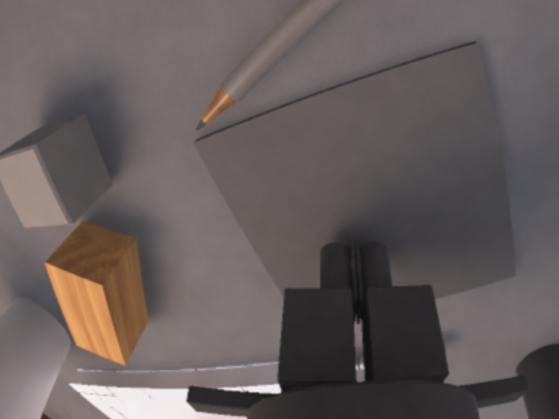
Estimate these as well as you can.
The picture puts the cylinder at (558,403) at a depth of 13.9 centimetres.
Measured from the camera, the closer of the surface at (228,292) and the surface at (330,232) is the surface at (330,232).
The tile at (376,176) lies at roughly 12.8 centimetres from the camera.
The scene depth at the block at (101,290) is 14.7 centimetres.
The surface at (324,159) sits 12.8 centimetres from the camera.
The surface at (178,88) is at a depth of 12.7 centimetres.
